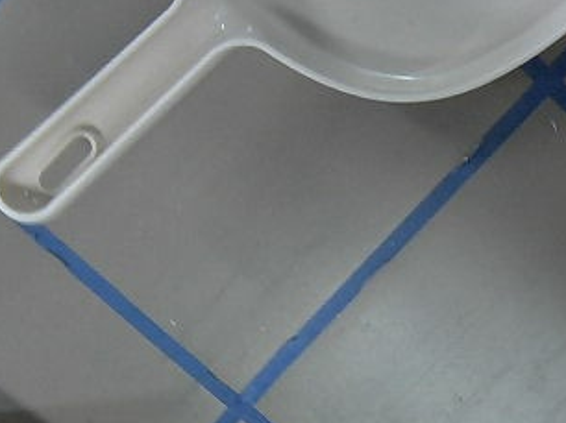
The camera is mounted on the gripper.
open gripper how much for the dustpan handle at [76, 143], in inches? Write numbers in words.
One inch.
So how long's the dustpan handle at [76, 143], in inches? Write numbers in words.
Five inches.
